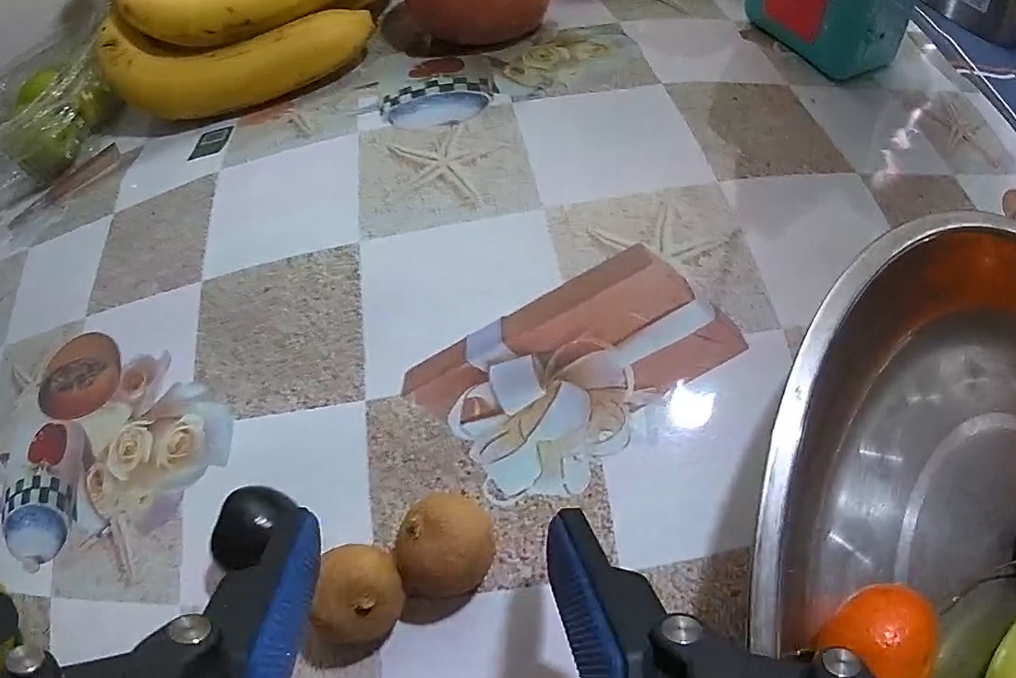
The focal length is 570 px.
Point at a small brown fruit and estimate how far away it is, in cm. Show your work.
Pixel: (443, 544)
Edges: (444, 492), (444, 597)
Apparent span = 597 - 492 = 105 px
True span ≈ 2.6 cm
Distance = focal length * true span / apparent span = 570 * 2.6 / 105 = 14.1 cm
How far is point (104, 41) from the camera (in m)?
0.248
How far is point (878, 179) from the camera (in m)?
0.164
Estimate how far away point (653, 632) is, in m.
0.075
